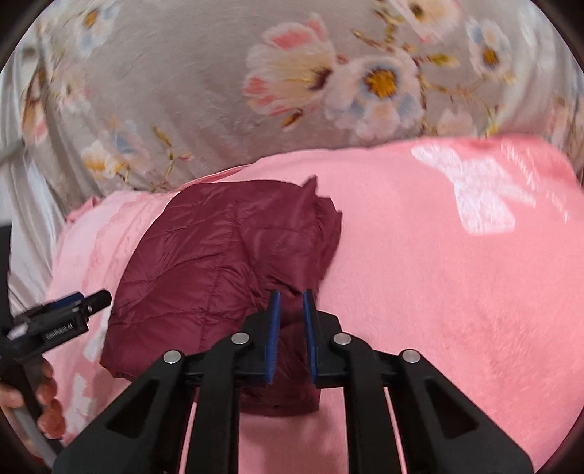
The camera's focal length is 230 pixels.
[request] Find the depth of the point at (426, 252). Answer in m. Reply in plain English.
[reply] The depth at the point at (426, 252) is 0.225 m.
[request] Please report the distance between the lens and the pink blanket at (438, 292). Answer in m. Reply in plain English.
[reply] The distance between the camera and the pink blanket at (438, 292) comes out to 0.188 m.
